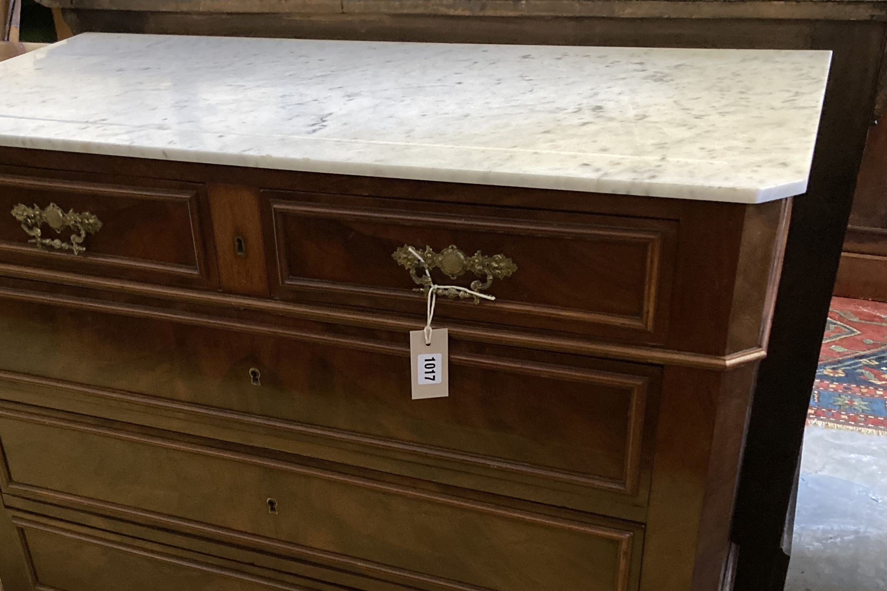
### Can you estimate how wide the auction lot tag at 428,364 actually is?
approximately 0.04 meters

### How long is the auction lot tag at 428,364 please?
approximately 0.08 meters

### Calculate the distance from the wooden chest of drawers at 346,490 to the auction lot tag at 428,364.
approximately 0.23 meters

